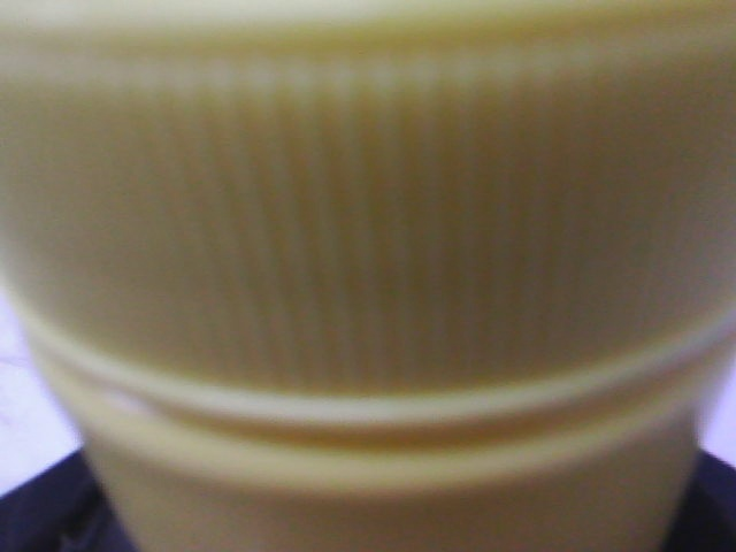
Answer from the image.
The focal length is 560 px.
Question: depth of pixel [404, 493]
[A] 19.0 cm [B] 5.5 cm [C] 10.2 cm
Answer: C

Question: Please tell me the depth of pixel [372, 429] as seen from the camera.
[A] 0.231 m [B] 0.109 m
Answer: B

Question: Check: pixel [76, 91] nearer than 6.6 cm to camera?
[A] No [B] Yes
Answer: A

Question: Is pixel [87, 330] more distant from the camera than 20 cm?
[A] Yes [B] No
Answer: B

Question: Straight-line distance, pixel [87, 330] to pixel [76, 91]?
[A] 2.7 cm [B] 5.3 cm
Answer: B

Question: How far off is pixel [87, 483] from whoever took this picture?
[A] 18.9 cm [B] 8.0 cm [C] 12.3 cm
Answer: B

